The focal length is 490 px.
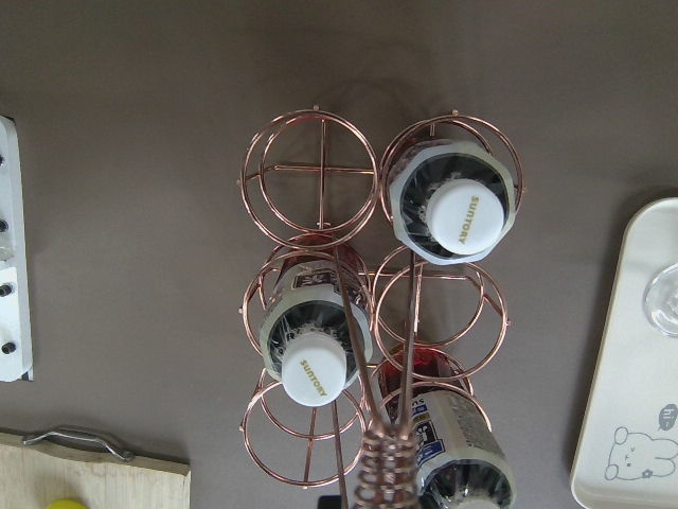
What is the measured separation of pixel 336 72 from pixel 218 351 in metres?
0.28

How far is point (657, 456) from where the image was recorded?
1.516ft

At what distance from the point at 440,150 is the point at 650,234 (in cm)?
24.5

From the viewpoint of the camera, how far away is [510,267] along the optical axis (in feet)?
1.40

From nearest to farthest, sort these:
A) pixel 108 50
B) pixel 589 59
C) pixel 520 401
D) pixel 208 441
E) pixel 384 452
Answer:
pixel 384 452 < pixel 589 59 < pixel 108 50 < pixel 520 401 < pixel 208 441

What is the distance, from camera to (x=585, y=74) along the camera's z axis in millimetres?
381

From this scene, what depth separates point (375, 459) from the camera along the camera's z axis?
0.15m

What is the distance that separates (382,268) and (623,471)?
0.31m

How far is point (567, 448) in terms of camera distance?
470 mm

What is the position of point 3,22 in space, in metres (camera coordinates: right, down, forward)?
(-0.279, -0.195, 0.406)

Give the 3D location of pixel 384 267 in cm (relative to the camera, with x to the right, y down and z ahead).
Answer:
(3.9, 0.9, 43.5)

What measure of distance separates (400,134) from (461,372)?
0.22 metres

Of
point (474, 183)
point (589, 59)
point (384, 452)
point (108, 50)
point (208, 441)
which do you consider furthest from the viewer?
point (208, 441)

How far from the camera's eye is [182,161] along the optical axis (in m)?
0.42

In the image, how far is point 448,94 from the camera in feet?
1.29

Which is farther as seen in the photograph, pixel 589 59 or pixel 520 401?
pixel 520 401

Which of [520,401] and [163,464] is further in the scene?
[163,464]

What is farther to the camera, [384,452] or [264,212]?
[264,212]

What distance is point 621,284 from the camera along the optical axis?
1.381ft

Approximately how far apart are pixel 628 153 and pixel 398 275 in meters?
0.21

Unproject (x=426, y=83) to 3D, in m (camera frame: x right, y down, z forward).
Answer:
(0.069, -0.138, 0.392)

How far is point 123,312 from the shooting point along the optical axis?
470mm

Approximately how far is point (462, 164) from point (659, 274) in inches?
10.37
